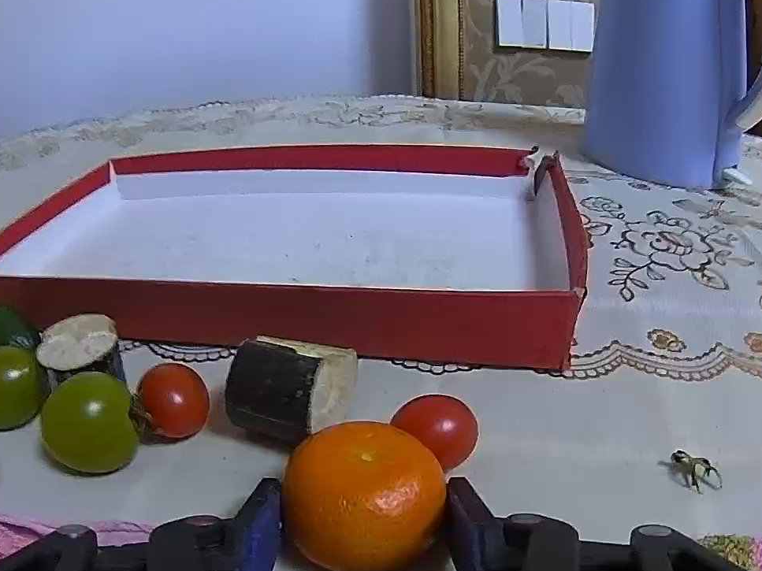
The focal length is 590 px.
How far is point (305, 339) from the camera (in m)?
0.233
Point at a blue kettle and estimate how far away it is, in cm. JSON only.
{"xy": [669, 113], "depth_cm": 38.8}
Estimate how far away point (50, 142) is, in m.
0.641
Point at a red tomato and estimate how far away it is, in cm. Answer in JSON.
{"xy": [441, 422], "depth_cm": 17.4}
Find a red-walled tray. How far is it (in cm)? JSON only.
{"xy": [371, 247], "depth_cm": 31.6}
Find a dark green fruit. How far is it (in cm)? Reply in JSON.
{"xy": [87, 422], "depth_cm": 17.2}
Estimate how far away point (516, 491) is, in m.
0.174
